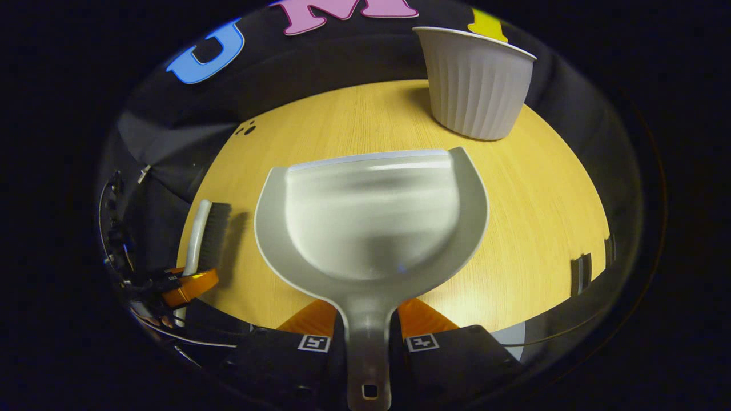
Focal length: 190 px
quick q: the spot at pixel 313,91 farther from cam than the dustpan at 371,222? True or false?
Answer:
true
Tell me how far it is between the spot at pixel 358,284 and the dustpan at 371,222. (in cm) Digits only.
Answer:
6.0
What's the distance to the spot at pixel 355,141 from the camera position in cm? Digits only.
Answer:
30.0
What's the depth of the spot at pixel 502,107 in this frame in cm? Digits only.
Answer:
17.2
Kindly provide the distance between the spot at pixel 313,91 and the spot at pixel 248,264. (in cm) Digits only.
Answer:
54.8
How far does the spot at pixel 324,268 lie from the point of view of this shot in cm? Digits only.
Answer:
14.3
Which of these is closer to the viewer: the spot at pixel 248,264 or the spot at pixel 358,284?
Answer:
spot at pixel 358,284
